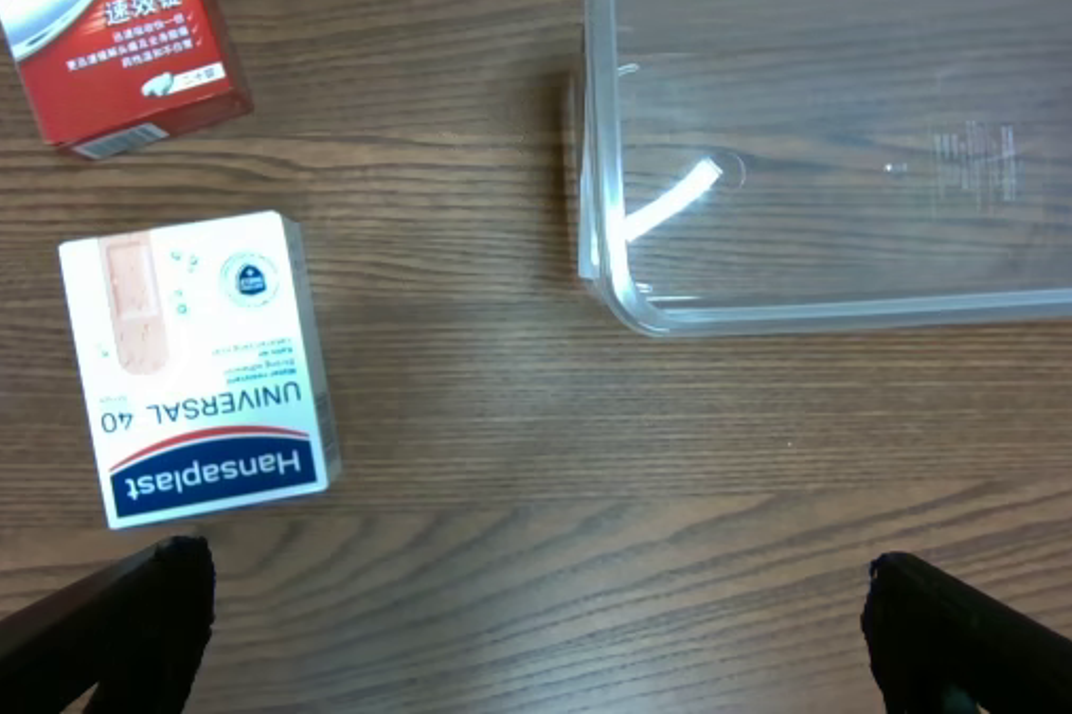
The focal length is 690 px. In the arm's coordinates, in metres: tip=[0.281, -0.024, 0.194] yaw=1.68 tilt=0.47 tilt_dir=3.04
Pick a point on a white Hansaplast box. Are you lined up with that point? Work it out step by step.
White Hansaplast box: pixel (187, 293)
Where the gripper would land: (481, 413)
Offset right in the image ~ -0.109 m
Offset up in the image ~ 0.048 m
Image right, in the arm's axes = (cos(yaw), sin(yaw)) = (cos(1.68), sin(1.68)) = (-0.109, 0.994)
Image up, in the arm's axes = (-sin(yaw), cos(yaw)) = (-0.994, -0.109)
Move = offset right * image right + offset up * image up = -0.109 * (-0.109, 0.994) + 0.048 * (-0.994, -0.109) = (-0.036, -0.114) m
Target = tip + move = (0.281, -0.024) + (-0.036, -0.114) = (0.245, -0.138) m
Distance to move = sqrt((-0.036)**2 + (-0.114)**2) = 0.120 m
Lined up (within 0.02 m)? 0.120 >= 0.02, so no
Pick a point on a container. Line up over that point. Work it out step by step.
Container: pixel (876, 159)
Where the gripper would land: (481, 413)
Offset right in the image ~ 0.180 m
Offset up in the image ~ 0.117 m
Image right, in the arm's axes = (cos(yaw), sin(yaw)) = (cos(1.68), sin(1.68)) = (-0.109, 0.994)
Image up, in the arm's axes = (-sin(yaw), cos(yaw)) = (-0.994, -0.109)
Move = offset right * image right + offset up * image up = 0.180 * (-0.109, 0.994) + 0.117 * (-0.994, -0.109) = (-0.136, 0.166) m
Target = tip + move = (0.281, -0.024) + (-0.136, 0.166) = (0.145, 0.142) m
Distance to move = sqrt((-0.136)**2 + 0.166**2) = 0.215 m
Lined up before moving (within 0.02 m)? 0.215 >= 0.02, so no
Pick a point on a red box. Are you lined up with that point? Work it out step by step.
Red box: pixel (106, 13)
Where the gripper would land: (481, 413)
Offset right in the image ~ -0.141 m
Offset up in the image ~ 0.151 m
Image right, in the arm's axes = (cos(yaw), sin(yaw)) = (cos(1.68), sin(1.68)) = (-0.109, 0.994)
Image up, in the arm's axes = (-sin(yaw), cos(yaw)) = (-0.994, -0.109)
Move = offset right * image right + offset up * image up = -0.141 * (-0.109, 0.994) + 0.151 * (-0.994, -0.109) = (-0.135, -0.157) m
Target = tip + move = (0.281, -0.024) + (-0.135, -0.157) = (0.146, -0.181) m
Distance to move = sqrt((-0.135)**2 + (-0.157)**2) = 0.207 m
Lined up (within 0.02 m)? 0.207 >= 0.02, so no
